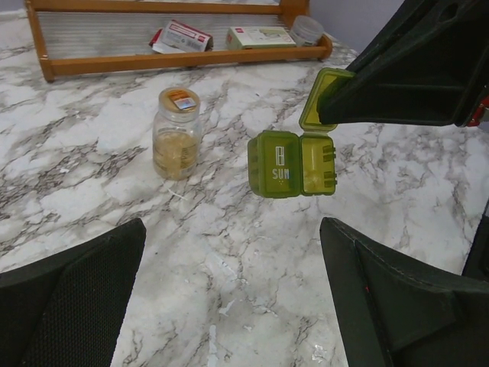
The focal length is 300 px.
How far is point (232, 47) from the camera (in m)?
0.52
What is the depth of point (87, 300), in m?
0.09
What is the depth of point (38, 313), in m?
0.07
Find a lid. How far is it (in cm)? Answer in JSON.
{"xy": [179, 102], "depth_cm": 27.9}
